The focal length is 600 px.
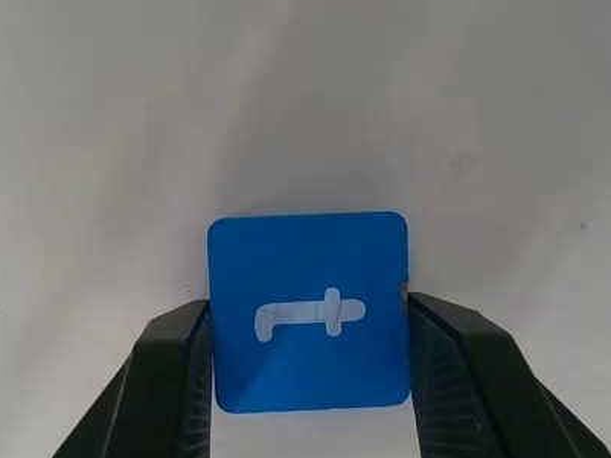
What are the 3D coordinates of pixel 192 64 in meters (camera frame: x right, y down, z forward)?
(-0.020, -0.029, 0.107)

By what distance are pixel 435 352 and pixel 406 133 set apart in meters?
0.043

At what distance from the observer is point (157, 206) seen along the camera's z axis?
0.351 feet

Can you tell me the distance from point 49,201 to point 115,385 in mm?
47

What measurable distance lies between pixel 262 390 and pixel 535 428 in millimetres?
43

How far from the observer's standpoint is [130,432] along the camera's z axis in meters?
0.063

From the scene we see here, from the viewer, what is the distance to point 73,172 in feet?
0.346

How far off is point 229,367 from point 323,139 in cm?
4.4

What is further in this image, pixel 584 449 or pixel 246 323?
pixel 246 323

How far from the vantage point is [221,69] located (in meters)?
0.107

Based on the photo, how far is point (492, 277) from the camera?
0.111 m

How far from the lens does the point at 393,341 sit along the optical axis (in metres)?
0.096

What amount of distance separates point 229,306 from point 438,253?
0.133 ft

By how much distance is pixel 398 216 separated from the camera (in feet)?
0.326

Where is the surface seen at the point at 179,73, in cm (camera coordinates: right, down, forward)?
(-2.2, -2.7, 10.6)

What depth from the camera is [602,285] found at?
112mm

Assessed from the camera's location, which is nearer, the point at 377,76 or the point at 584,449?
the point at 584,449

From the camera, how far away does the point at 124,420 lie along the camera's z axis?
6.4 centimetres

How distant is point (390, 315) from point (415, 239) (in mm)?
20

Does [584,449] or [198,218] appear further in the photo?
[198,218]

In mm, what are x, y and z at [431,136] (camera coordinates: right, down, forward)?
(22, -16, 110)
